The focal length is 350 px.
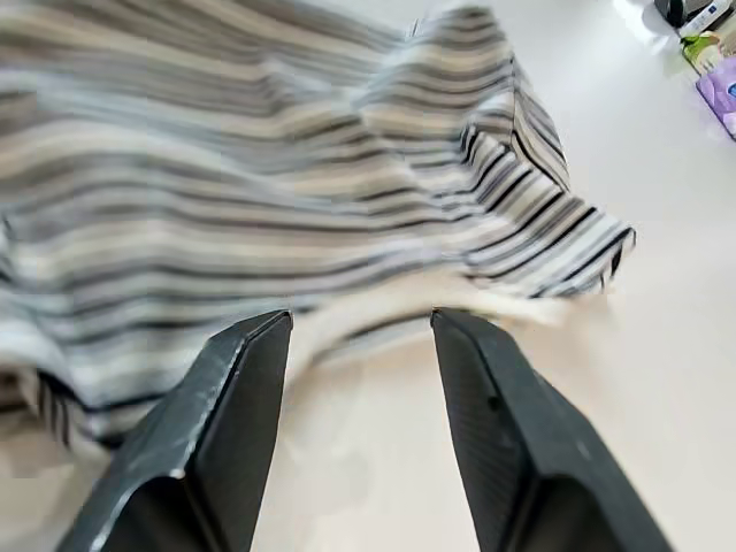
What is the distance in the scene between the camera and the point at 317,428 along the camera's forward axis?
0.445 ft

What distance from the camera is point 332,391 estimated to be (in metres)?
0.143

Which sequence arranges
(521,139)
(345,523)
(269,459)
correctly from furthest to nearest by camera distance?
1. (521,139)
2. (345,523)
3. (269,459)

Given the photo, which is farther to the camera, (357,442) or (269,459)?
(357,442)

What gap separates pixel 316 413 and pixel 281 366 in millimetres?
54

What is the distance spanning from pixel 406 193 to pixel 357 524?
165 mm

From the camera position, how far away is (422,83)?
244 mm

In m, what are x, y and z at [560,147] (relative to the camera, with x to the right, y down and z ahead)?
(0.160, -0.123, 0.288)

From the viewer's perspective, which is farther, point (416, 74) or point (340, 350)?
point (416, 74)

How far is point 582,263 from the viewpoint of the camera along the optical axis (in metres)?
0.217

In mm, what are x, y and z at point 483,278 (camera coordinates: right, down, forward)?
(67, -10, 197)

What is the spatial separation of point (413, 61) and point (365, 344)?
8.25 inches

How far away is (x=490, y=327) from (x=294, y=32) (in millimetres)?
252

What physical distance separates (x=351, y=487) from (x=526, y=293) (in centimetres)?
14.1

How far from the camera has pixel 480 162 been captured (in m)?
0.236

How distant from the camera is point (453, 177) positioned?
0.232 meters

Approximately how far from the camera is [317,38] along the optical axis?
0.241 meters

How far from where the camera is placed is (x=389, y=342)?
0.524ft

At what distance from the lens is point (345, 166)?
19.9 centimetres

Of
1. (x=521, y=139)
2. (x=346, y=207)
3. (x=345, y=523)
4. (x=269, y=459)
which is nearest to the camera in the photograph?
(x=269, y=459)

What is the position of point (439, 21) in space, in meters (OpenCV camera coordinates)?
(0.054, -0.200, 0.253)

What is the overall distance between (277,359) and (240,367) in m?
0.023
